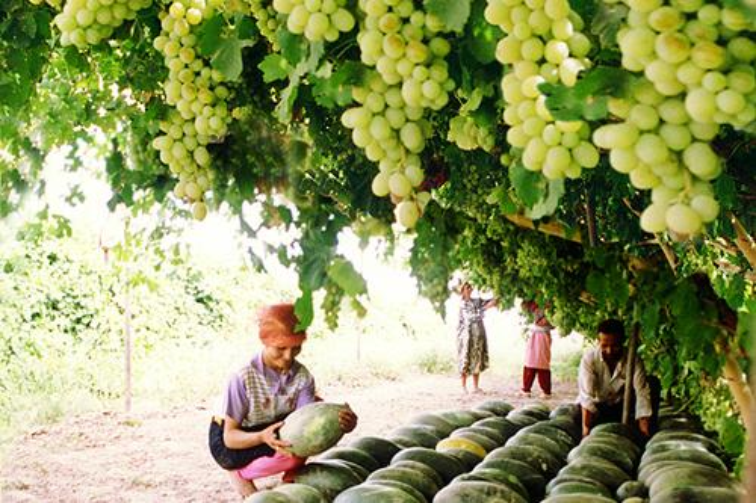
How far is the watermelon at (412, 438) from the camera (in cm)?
454.7
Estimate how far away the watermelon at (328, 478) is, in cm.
340.8
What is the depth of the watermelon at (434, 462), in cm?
374.0
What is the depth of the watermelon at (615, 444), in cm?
429.7
